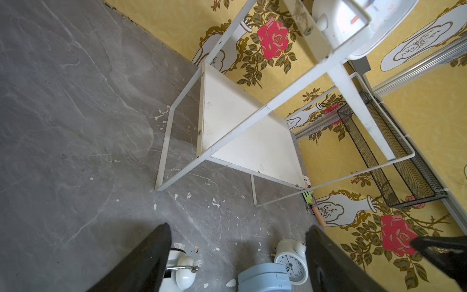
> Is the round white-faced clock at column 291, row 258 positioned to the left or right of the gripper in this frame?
For the round white-faced clock at column 291, row 258, it's right.
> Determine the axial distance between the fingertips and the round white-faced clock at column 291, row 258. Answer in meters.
About 0.175 m.
